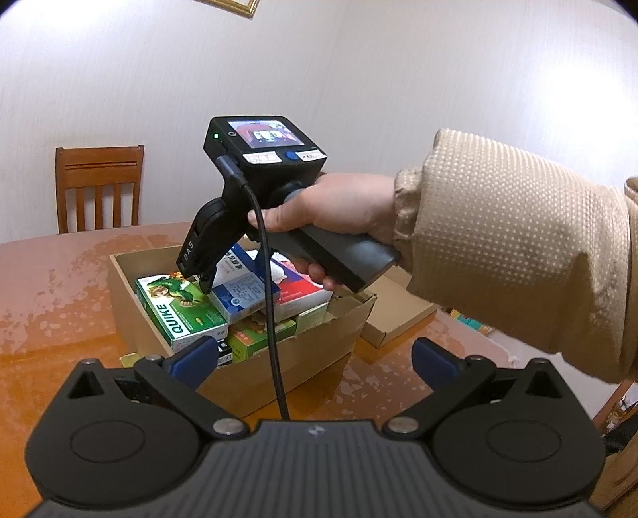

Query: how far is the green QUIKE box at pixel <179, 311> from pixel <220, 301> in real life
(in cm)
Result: about 4.9 cm
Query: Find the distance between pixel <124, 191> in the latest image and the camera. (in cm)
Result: about 102.6 cm
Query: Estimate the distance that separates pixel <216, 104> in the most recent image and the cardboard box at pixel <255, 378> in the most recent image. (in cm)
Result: about 127.6 cm
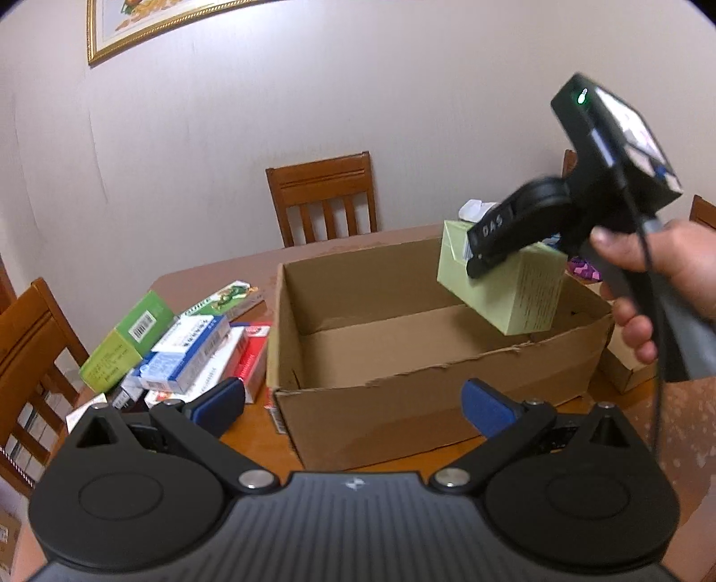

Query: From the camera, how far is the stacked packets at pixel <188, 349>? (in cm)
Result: about 32.2 cm
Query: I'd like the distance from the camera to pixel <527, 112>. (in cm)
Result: about 114.9 cm
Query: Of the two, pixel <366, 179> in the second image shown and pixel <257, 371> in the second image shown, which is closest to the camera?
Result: pixel <257, 371> in the second image shown
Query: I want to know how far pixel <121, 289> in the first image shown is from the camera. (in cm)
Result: about 28.0 cm
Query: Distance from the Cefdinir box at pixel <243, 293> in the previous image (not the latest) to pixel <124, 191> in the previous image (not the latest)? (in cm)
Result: about 103.3 cm
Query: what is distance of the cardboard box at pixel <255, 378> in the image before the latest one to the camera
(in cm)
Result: about 27.6 cm
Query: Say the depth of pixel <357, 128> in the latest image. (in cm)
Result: about 113.1 cm
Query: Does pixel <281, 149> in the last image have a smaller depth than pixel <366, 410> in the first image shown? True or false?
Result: false
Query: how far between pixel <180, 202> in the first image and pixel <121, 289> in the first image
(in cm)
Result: about 112.2 cm
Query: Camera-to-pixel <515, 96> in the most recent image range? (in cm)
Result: about 111.2 cm
